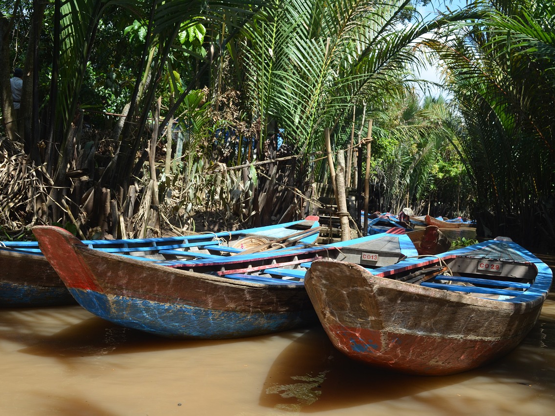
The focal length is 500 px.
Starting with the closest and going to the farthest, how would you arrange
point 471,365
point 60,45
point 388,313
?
point 388,313, point 471,365, point 60,45

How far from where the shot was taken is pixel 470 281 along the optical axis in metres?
5.05

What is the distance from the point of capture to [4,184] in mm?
5906

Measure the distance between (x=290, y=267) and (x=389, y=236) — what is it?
4.84 feet

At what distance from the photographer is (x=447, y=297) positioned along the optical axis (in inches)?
123

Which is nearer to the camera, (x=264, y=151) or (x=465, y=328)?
(x=465, y=328)

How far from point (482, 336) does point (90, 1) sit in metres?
4.94

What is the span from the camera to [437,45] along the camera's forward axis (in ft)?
28.2

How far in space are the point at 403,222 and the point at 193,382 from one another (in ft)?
37.1

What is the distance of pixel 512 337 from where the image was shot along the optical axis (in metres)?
3.81

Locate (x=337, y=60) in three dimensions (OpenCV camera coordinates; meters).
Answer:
(0.96, -2.38, 8.06)

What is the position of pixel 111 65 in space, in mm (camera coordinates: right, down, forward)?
(-3081, -2639, 9298)

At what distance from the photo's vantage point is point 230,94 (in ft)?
25.5

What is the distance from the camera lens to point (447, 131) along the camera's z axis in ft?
63.7

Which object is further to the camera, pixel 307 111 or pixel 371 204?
pixel 371 204

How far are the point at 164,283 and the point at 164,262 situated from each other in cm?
65

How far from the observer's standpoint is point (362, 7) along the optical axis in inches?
297

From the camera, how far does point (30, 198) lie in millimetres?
5877

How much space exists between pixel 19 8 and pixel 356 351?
8.65 meters

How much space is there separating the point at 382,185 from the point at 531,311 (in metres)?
24.2

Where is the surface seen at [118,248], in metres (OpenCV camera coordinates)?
(-1.68, 0.43, 5.32)

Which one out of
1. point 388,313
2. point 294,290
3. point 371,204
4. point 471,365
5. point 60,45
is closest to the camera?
point 388,313

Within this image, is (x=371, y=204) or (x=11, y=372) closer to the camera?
(x=11, y=372)
